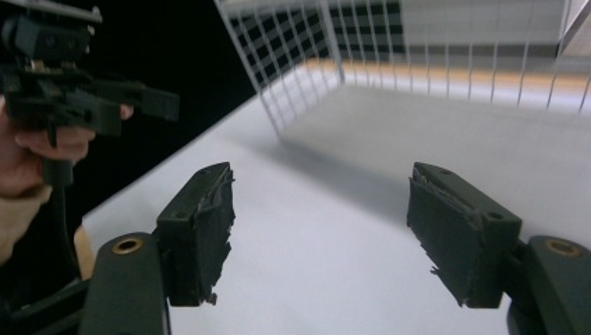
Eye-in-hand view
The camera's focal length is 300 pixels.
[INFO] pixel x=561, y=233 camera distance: 21.5 centimetres
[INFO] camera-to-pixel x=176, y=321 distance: 27.9 centimetres
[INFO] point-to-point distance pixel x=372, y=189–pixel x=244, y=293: 16.2 centimetres
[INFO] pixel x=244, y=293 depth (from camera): 27.7 centimetres
